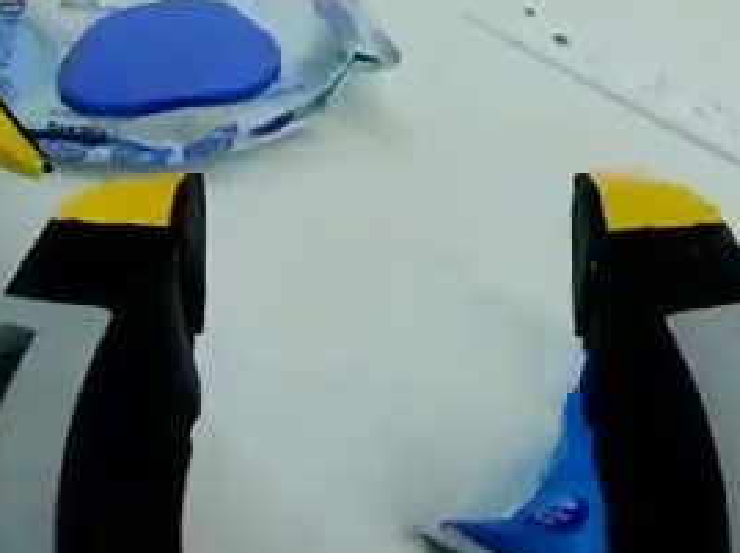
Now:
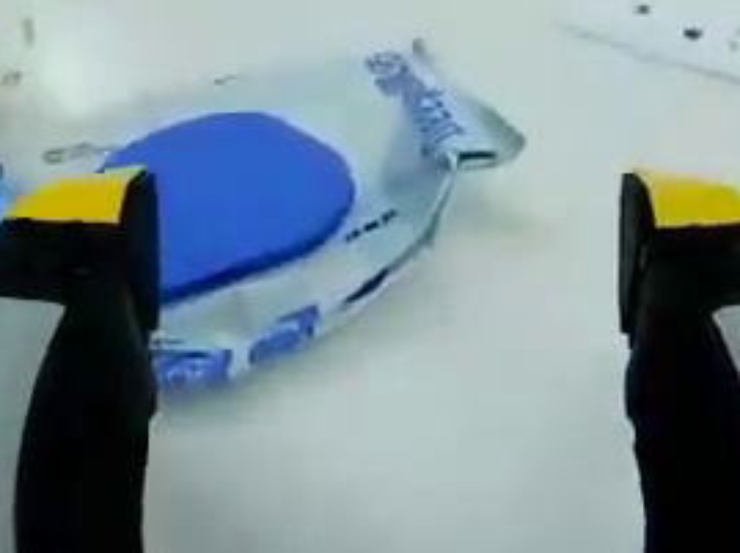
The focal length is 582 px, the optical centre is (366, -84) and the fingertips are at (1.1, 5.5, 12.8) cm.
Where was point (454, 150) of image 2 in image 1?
[352, 50]
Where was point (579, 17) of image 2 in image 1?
[478, 7]
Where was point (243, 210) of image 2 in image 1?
[200, 60]
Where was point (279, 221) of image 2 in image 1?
[224, 73]
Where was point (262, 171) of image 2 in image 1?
[219, 39]
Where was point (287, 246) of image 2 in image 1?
[227, 91]
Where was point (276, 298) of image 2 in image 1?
[211, 119]
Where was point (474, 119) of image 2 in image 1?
[372, 39]
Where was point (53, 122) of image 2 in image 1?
out of view
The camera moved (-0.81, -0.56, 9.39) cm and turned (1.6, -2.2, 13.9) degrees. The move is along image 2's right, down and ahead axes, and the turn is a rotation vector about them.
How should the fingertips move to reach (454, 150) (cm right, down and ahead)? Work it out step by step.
Match in image 1: (352, 50)
Lens distortion: too large to triangulate
Estimated depth ≈ 18.3 cm
Right of the camera ≈ 3.0 cm
Down from the camera ≈ 7.9 cm
From the fingertips = (right, down, depth) − fingertips = (3.0, 7.9, 18.3) − (1.1, 5.5, 12.8) = (1.9, 2.4, 5.5) cm
Would the fingertips close on that exact spot? no
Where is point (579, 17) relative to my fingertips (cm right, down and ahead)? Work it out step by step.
Match in image 1: (478, 7)
Lens distortion: too large to triangulate
Estimated depth ≈ 30.1 cm
Right of the camera ≈ 11.7 cm
Down from the camera ≈ 5.6 cm
From the fingertips = (right, down, depth) − fingertips = (11.7, 5.6, 30.1) − (1.1, 5.5, 12.8) = (10.6, 0.1, 17.3) cm
Would the fingertips close on that exact spot? no
